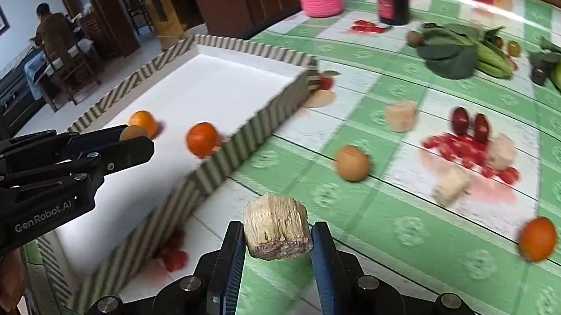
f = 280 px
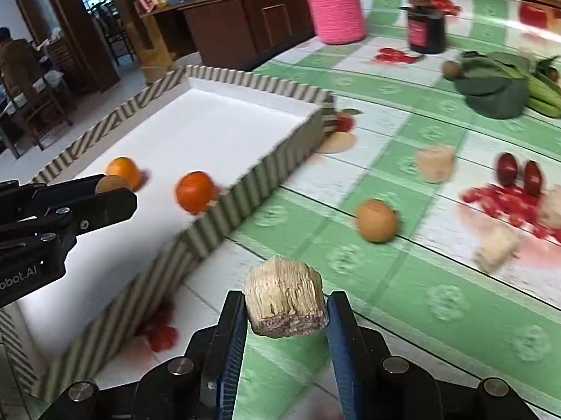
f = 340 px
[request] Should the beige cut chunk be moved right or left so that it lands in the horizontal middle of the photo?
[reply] left
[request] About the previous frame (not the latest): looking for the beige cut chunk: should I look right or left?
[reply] right
